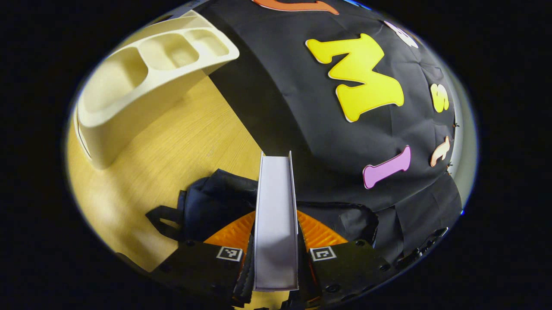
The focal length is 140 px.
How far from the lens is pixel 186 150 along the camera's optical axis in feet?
0.760

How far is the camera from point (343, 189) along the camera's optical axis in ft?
1.773

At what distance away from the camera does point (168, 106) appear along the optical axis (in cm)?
19.2

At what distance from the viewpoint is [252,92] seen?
1.243 feet

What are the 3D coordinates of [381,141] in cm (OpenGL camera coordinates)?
(41.9, 6.8, -41.7)

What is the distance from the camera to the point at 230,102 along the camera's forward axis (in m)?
0.408

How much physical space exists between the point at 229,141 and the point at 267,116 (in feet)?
0.515

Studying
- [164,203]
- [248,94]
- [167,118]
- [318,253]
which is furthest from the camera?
[248,94]

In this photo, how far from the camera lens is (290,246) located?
8.8cm

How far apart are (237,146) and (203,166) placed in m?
0.155

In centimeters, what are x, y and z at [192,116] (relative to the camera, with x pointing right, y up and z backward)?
(-19.5, 10.6, -26.4)

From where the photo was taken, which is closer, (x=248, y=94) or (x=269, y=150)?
(x=248, y=94)

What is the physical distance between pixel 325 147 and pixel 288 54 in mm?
384

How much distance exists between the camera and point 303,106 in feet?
1.303

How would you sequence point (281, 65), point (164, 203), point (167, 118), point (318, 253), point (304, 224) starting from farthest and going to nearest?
point (281, 65) > point (167, 118) > point (164, 203) > point (304, 224) > point (318, 253)

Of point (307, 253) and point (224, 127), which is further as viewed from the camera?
point (224, 127)

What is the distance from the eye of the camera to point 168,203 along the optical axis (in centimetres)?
15.9

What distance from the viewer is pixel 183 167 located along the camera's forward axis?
8.42 inches

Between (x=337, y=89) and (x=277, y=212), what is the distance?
1.400 feet

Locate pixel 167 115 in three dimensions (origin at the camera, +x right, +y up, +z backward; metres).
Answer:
(-0.219, 0.096, -0.198)

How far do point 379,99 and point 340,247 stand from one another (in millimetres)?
514

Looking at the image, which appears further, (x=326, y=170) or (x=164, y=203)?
(x=326, y=170)

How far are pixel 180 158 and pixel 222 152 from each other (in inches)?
5.01
